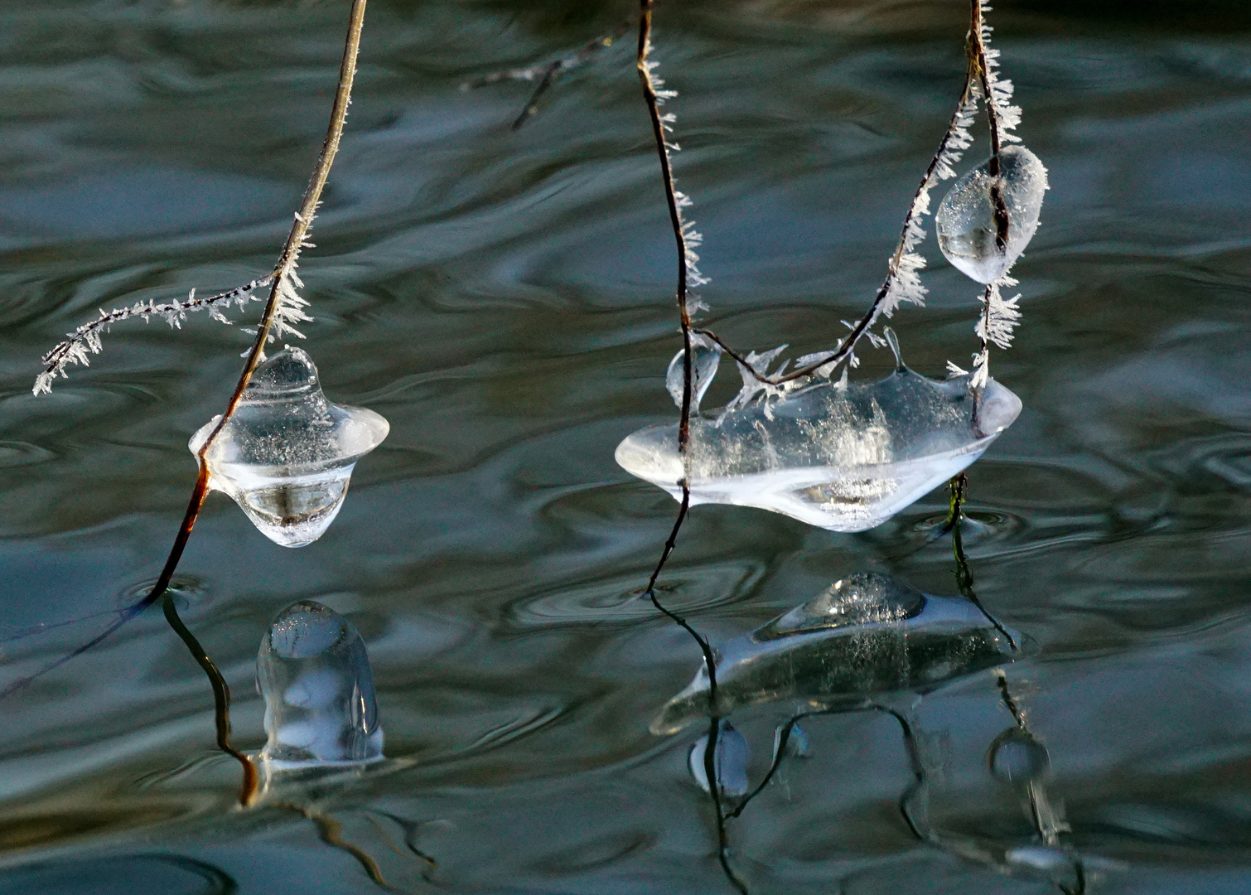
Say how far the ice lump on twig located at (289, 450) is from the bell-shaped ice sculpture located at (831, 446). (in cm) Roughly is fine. 16cm
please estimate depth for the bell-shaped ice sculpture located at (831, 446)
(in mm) 624mm
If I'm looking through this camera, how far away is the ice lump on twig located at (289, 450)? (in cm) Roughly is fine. 65cm
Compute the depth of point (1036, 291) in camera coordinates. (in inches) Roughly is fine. 34in
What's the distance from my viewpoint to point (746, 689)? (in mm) 619mm
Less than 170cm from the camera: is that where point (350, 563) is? yep
